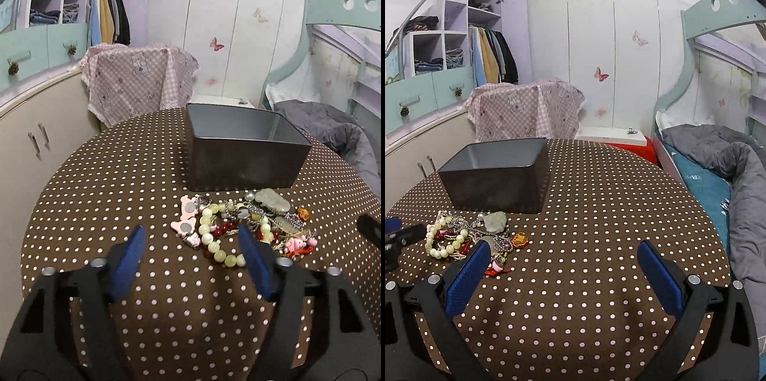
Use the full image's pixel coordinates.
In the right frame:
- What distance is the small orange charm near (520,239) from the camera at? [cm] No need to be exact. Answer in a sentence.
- The camera is separated from the small orange charm near (520,239) by 18 centimetres.
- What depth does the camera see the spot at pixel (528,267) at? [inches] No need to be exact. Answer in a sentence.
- From the viewpoint of this photo, the spot at pixel (528,267) is 6 inches away.
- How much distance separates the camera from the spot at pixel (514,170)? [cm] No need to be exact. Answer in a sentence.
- The distance from the camera to the spot at pixel (514,170) is 19 centimetres.
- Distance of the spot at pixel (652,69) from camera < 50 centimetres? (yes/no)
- No.
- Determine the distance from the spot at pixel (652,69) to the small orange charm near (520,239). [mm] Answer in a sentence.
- As the crow flies, the spot at pixel (652,69) to the small orange charm near (520,239) is 1638 millimetres.
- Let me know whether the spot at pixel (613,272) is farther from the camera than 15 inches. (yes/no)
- No.
